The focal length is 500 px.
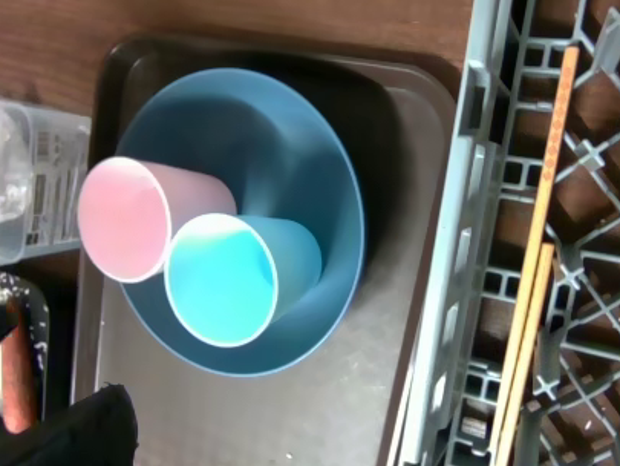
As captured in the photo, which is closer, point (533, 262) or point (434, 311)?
point (434, 311)

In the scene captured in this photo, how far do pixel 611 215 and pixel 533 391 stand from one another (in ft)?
0.39

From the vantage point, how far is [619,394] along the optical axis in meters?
0.27

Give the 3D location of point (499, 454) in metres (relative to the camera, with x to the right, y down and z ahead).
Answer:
(0.116, 0.135, 0.288)

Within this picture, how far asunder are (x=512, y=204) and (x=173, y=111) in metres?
0.23

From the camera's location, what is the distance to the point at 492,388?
0.30 meters

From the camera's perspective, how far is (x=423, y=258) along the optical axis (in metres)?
0.32

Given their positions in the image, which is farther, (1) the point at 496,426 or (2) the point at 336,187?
(2) the point at 336,187

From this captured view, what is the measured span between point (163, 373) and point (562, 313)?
1.065 feet

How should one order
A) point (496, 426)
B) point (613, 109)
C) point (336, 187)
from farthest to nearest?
point (336, 187), point (496, 426), point (613, 109)

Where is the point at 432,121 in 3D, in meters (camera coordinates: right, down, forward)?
(0.079, -0.071, 0.312)

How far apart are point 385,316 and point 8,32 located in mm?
427

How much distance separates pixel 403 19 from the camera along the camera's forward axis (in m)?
0.32

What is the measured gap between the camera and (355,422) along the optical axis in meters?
0.36

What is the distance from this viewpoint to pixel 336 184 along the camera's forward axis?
342 millimetres

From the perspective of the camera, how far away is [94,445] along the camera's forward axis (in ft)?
0.27

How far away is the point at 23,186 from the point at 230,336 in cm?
20.3

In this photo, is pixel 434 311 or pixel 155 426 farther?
pixel 155 426

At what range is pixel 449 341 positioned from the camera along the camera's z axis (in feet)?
0.83

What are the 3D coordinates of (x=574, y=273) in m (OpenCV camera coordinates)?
(0.149, 0.023, 0.263)

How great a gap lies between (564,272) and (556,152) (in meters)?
0.07

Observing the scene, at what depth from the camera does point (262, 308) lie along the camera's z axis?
32.3cm

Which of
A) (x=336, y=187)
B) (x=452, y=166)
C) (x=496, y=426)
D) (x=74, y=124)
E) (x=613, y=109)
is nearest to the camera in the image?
(x=452, y=166)
